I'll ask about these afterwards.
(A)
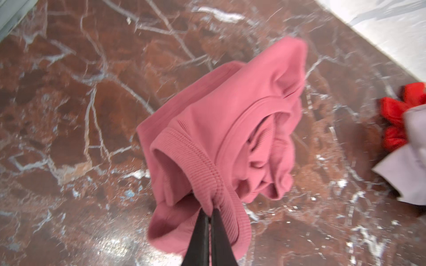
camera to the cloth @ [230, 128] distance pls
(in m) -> The cloth @ [230, 128] sits about 0.15 meters away.
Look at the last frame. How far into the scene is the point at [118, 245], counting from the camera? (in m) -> About 0.17 meters from the camera.
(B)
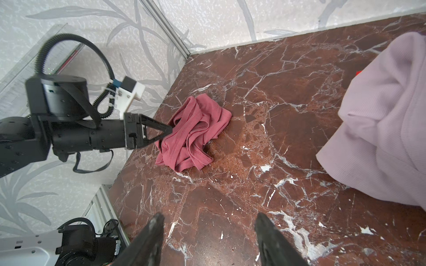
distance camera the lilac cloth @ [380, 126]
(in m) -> About 0.18 meters from the camera.
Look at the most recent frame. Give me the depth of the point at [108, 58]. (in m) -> Roughly 0.60 meters from the viewpoint.
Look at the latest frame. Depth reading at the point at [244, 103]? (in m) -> Close to 0.42 meters.
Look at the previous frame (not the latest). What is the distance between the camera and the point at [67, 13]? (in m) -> The depth is 0.20 meters.
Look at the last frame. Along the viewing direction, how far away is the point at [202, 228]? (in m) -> 0.34 meters.
